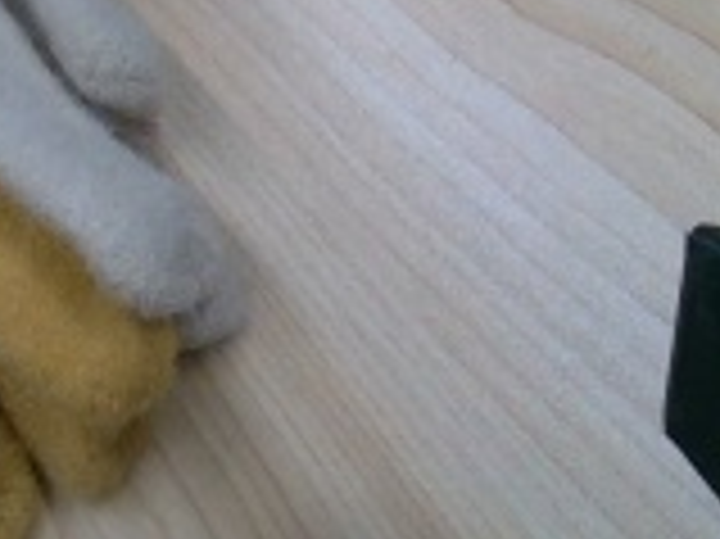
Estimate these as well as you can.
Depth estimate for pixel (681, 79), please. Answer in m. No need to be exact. About 0.18m.
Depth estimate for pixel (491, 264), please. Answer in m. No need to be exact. About 0.17m.
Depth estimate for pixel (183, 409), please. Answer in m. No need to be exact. About 0.16m.
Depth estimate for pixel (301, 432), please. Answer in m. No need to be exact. About 0.15m.
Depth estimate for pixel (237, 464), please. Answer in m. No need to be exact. About 0.15m.
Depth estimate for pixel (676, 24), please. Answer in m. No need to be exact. About 0.19m.
